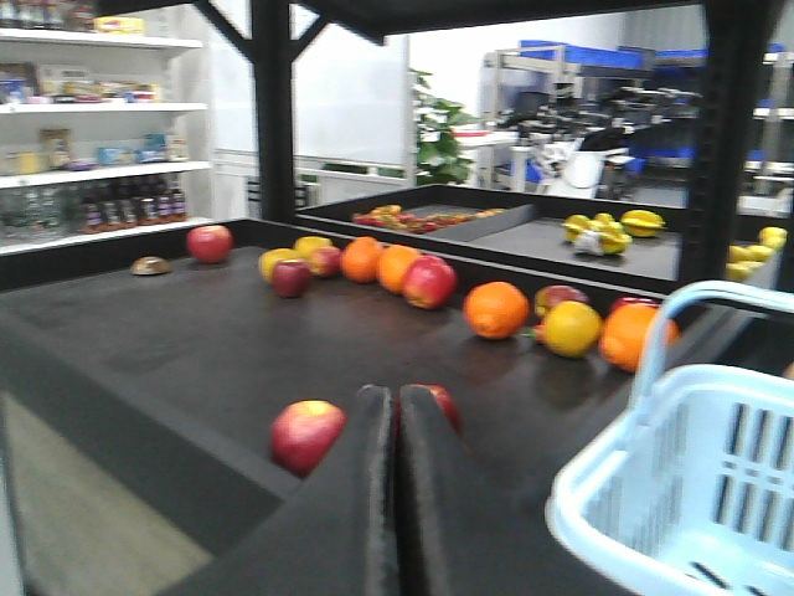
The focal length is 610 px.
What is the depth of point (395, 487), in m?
0.109
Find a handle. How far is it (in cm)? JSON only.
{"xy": [701, 291], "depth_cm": 38.3}
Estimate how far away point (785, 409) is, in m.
0.466
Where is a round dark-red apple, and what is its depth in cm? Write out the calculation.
Pixel: (211, 242)
Edges: (186, 243), (232, 243)
Size in the image = 232 − 186 = 46 px
True size ≈ 10.0 cm
Depth = focal length × true size / size in the image = 610 × 10.0 / 46 = 132.6 cm
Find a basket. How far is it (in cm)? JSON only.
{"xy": [674, 503], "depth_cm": 48.5}
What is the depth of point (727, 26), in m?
0.841
